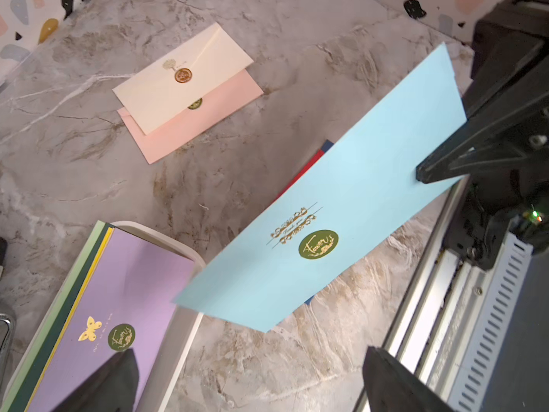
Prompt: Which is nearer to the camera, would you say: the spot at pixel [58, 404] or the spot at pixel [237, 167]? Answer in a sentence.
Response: Between the spot at pixel [237, 167] and the spot at pixel [58, 404], the nearer to the camera turns out to be the spot at pixel [58, 404].

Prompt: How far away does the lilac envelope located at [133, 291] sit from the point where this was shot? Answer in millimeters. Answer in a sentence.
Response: Judging by eye, the lilac envelope located at [133, 291] is 297 millimeters from the camera.

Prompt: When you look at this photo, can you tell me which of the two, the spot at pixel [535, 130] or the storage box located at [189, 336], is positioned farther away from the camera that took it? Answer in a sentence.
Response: Checking the spot at pixel [535, 130] against the storage box located at [189, 336], the farther from the camera turns out to be the storage box located at [189, 336].

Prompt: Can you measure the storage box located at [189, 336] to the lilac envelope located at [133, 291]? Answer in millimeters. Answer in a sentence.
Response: In the real scene, the storage box located at [189, 336] and the lilac envelope located at [133, 291] are separated by 87 millimeters, point to point.

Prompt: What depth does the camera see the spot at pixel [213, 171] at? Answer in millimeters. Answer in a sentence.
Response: Along the camera's viewing axis, the spot at pixel [213, 171] is 402 millimeters out.

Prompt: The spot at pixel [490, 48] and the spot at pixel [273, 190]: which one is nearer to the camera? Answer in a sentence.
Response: The nearer to the camera, of the spot at pixel [490, 48] and the spot at pixel [273, 190], is the spot at pixel [490, 48].

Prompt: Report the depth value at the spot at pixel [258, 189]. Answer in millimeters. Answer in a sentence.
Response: Measured from the camera, the spot at pixel [258, 189] is 402 millimeters away.

